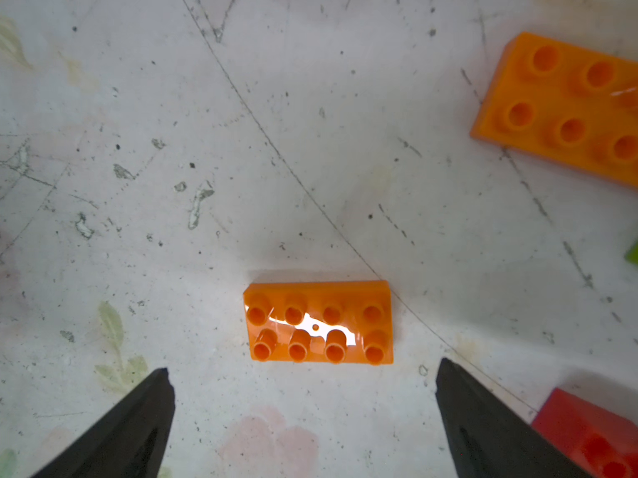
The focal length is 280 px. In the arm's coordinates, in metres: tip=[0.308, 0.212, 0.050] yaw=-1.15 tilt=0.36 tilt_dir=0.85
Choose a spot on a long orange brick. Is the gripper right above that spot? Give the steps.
Long orange brick: at (319, 322)
Spot straight below the gripper: (314, 340)
Gap right in the picture ≈ 0.001 m
Gap up in the picture ≈ 0.008 m
Picture right, in the arm's axes = (cos(yaw), sin(yaw)) = (cos(-1.15), sin(-1.15)) = (0.408, -0.913)
Picture up, in the arm's axes = (-sin(yaw), cos(yaw)) = (0.913, 0.408)
Move = gap right × picture right + gap up × picture up = 0.001 × (0.408, -0.913) + 0.008 × (0.913, 0.408) = (0.008, 0.002) m
Goal = tip + move = (0.308, 0.212) + (0.008, 0.002) = (0.316, 0.214) m
Distance to move = √(0.008² + 0.002²) = 0.008 m
Lined up (within 0.02 m)? 0.008 < 0.02, so yes
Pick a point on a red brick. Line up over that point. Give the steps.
Red brick: at (594, 437)
Spot straight below the gripper: (314, 340)
Gap right in the picture ≈ 0.102 m
Gap up in the picture ≈ -0.020 m
Picture right, in the arm's axes = (cos(yaw), sin(yaw)) = (cos(-1.15), sin(-1.15)) = (0.408, -0.913)
Picture up, in the arm's axes = (-sin(yaw), cos(yaw)) = (0.913, 0.408)
Move = gap right × picture right + gap up × picture up = 0.102 × (0.408, -0.913) + (-0.020) × (0.913, 0.408) = (0.023, -0.101) m
Goal = tip + move = (0.308, 0.212) + (0.023, -0.101) = (0.331, 0.111) m
Distance to move = √(0.023² + (-0.101)²) = 0.104 m
Lined up already (within 0.02 m)? 0.104 ≥ 0.02, so no
